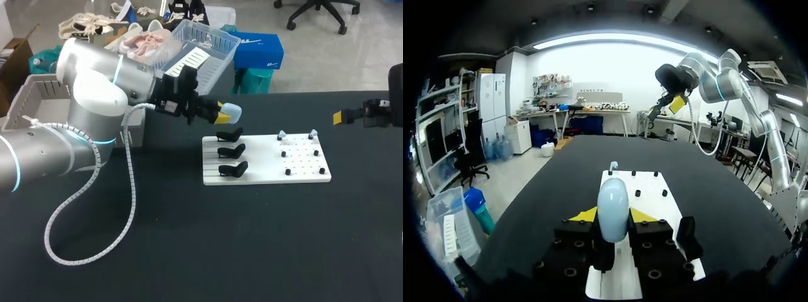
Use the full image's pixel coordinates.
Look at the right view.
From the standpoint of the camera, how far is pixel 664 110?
254.5 centimetres

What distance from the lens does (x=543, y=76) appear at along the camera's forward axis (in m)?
2.538

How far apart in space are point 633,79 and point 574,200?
10.016 ft

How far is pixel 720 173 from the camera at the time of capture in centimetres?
37.7

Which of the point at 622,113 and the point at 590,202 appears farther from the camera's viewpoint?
the point at 622,113

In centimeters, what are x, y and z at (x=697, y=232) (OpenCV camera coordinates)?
(14.7, 13.3, 17.8)

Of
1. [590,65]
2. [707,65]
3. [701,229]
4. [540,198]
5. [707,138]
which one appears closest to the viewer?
[701,229]

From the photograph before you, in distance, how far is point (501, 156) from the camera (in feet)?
6.282

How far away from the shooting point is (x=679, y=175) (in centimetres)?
35.8

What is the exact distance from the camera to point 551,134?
103.58 inches

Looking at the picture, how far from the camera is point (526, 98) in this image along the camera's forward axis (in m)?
2.753

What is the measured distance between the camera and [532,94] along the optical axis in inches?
107.19

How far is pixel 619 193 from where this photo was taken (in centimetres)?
8.9

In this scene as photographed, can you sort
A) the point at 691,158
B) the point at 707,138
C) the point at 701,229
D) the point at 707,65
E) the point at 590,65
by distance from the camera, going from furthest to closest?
the point at 707,138
the point at 590,65
the point at 691,158
the point at 707,65
the point at 701,229

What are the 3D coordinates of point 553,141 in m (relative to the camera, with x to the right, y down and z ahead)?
(-1.349, -0.358, 2.629)

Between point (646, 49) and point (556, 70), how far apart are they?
2229mm

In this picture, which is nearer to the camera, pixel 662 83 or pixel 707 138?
pixel 662 83

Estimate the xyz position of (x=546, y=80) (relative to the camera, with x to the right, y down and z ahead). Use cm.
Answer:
(-173.1, -195.3, 259.1)

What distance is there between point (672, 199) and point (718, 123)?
3310mm

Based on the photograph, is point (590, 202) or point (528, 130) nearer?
point (590, 202)

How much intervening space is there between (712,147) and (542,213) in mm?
4080

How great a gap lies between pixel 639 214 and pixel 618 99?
2.975 m

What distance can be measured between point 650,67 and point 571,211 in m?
3.280
